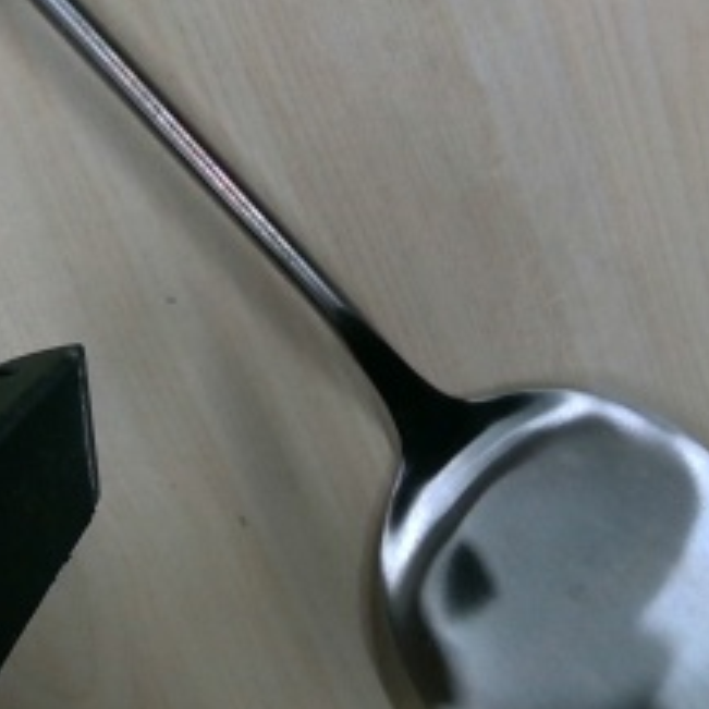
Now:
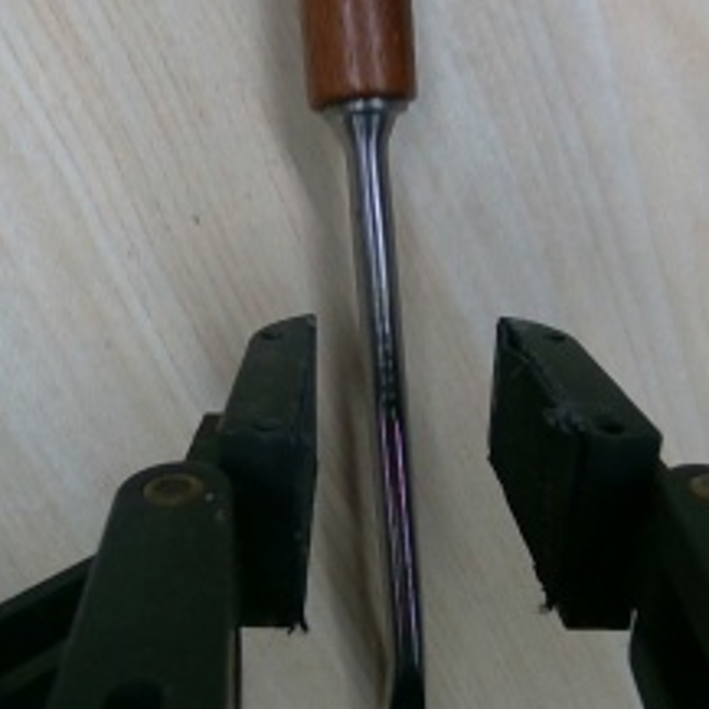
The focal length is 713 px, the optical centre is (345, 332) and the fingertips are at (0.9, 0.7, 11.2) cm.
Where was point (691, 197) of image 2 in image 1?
[684, 4]
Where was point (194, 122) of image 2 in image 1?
out of view
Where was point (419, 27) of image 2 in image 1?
out of view
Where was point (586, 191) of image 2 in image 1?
out of view
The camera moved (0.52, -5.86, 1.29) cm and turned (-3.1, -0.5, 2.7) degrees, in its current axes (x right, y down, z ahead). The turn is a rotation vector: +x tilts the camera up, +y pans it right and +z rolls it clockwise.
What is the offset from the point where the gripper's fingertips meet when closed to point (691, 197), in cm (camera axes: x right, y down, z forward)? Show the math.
Match in image 1: (684, 4)
Lens distortion: small
Without the rotation = (684, 4) rotated by (3.1, 0.5, -2.7) degrees = (684, -62)
Parallax in y = -62 - 197 = -259 px
Pixels from centre = -62 - 332 = -394 px
Depth = (focal length · move down - pixels from centre · move ahead) / parallax = (713 · (-5.86) - (-394) · 1.29) / (-259) = (-4178.18 - (-508.26)) / (-259) = -3669.92 / (-259) = 14.2 cm
Right of the camera = (x - centre x) · depth / focal length = (691 - 345) · 14.2 / 713 = 6.9 cm
Down from the camera = (y - centre y) · depth / focal length = (197 - 332) · 14.2 / 713 = -2.7 cm
Offset = (right, down, depth) - fingertips = (6.9, -2.7, 14.2) - (0.9, 0.7, 11.2) = (6.0, -3.4, 3.0) cm
Between the fingers? no
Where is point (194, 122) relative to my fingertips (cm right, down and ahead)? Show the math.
Match in image 1: out of view, so can't triangulate
Depth ≈ 12.1 cm
Right of the camera = (x - centre x) · depth / focal length = (194 - 345) · 12.1 / 713 = -2.6 cm
Down from the camera = (y - centre y) · depth / focal length = (122 - 332) · 12.1 / 713 = -3.6 cm
Offset = (right, down, depth) - fingertips = (-2.6, -3.6, 12.1) - (0.9, 0.7, 11.2) = (-3.5, -4.3, 0.9) cm
Between the fingers? no
